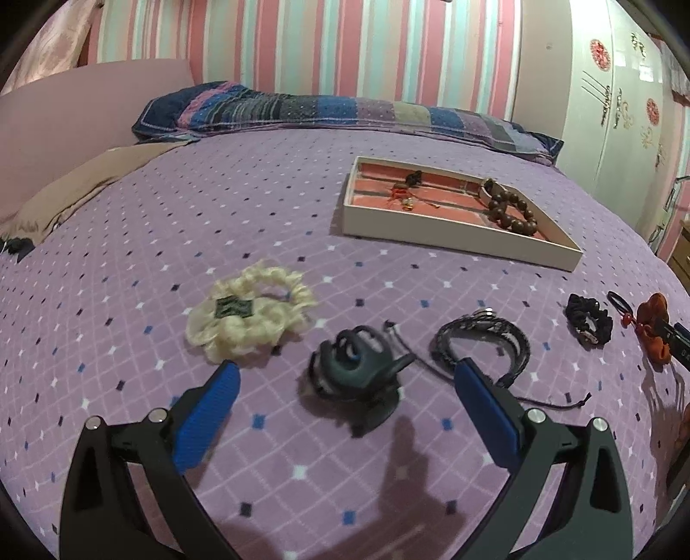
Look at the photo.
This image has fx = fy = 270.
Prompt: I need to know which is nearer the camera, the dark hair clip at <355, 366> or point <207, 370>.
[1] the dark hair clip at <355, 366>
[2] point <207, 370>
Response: 1

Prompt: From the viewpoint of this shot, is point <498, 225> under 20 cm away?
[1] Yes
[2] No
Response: 2

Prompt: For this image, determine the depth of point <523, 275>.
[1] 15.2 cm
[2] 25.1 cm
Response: 2

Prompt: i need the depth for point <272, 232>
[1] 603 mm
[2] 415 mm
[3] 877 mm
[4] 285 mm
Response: 4

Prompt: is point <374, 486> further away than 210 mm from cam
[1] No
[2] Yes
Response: 1

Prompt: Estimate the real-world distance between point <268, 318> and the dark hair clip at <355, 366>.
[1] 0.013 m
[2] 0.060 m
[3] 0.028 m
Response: 2

